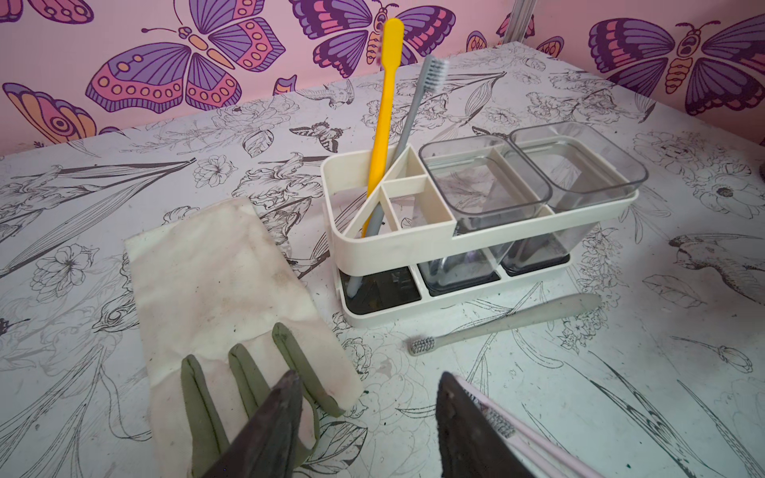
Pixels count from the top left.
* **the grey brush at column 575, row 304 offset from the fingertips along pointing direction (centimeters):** 12
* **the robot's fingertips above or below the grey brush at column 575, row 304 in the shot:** below
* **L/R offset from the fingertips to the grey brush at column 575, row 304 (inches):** right 7
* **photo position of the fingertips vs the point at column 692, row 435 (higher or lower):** higher
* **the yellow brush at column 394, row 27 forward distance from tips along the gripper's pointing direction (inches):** 5
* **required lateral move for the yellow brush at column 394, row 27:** right
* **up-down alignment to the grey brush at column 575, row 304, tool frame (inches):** down 3
